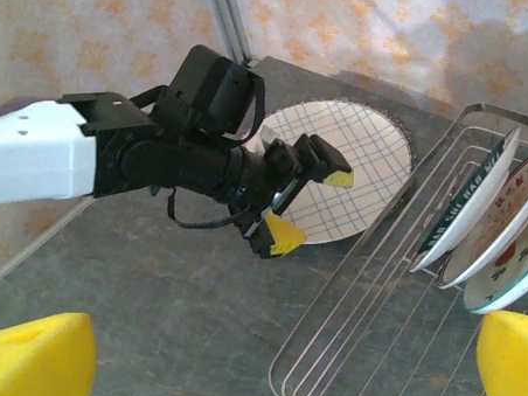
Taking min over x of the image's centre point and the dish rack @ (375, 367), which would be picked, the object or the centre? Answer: the centre
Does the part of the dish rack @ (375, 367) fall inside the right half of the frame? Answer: yes
